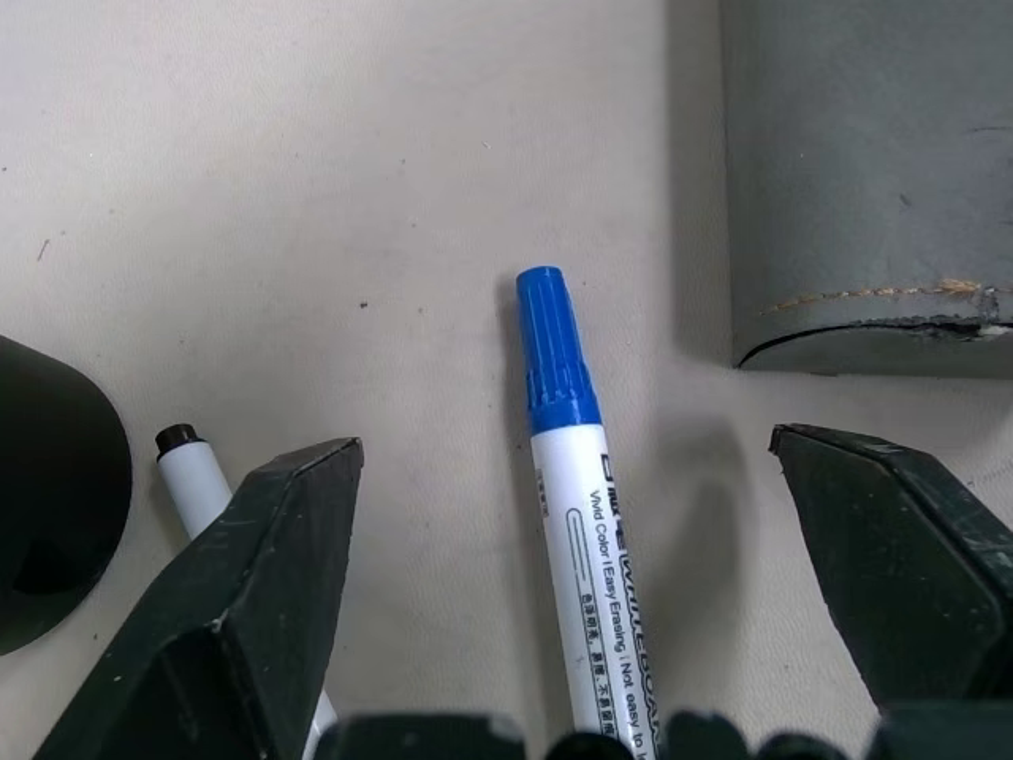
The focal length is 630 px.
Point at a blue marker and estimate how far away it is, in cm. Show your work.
Location: (589, 558)
Edge pixels: (544, 522), (618, 509)
Size in the image = √((618 − 544)² + (522 − 509)²) = 75 px
Actual size ≈ 1.2 cm
Depth = focal length × actual size / size in the image = 630 × 1.2 / 75 = 10.1 cm
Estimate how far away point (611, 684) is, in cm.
9.5
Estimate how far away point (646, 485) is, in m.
0.112
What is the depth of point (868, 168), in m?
0.094
